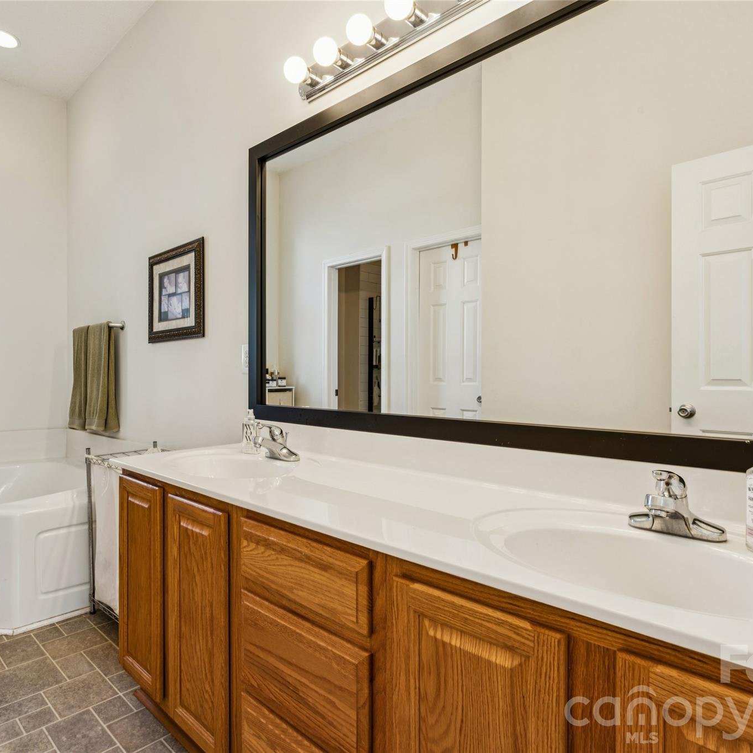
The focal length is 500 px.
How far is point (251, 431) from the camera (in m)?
1.755
